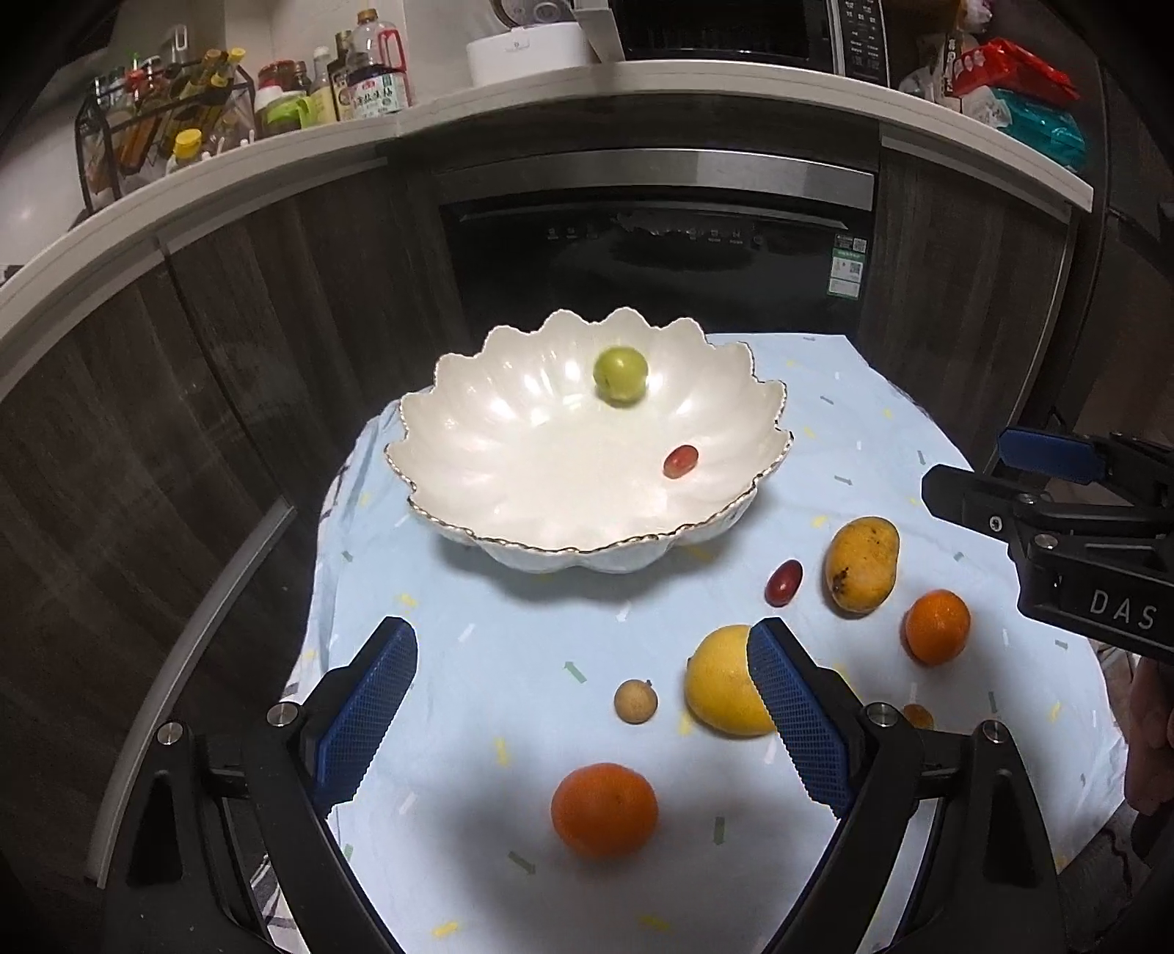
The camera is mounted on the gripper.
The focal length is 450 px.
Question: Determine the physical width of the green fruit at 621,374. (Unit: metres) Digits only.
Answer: 0.046

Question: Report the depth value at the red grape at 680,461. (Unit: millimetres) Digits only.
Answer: 321

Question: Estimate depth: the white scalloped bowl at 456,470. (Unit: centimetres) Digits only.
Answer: 33.3

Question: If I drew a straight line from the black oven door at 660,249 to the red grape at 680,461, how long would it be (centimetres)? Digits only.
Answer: 35.2

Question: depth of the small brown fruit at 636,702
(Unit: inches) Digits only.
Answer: 8.1

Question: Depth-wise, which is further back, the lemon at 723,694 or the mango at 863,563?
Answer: mango

